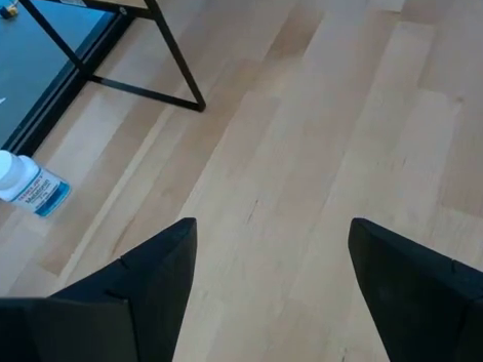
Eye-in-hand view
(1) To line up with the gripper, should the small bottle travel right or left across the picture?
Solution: right
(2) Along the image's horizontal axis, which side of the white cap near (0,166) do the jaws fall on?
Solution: right
